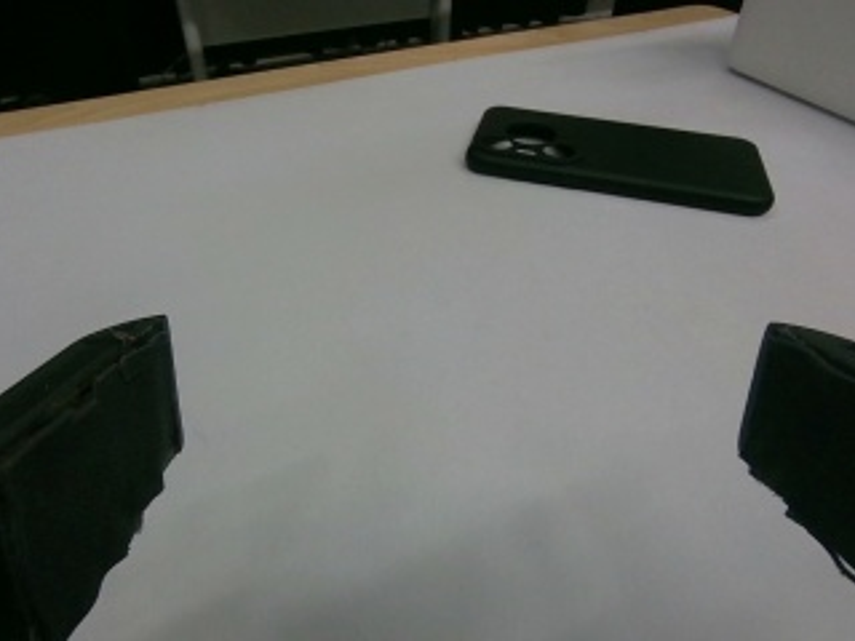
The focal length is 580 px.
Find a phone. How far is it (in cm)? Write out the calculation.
Location: (623, 158)
Endpoints: (477, 135), (767, 181)
Size in the image = √((767 − 477)² + (181 − 135)²) = 294 px
Actual size ≈ 16.0 cm
Distance = focal length × actual size / size in the image = 580 × 16.0 / 294 = 31.6 cm
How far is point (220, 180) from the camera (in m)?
0.319
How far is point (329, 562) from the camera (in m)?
0.165
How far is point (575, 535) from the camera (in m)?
0.172
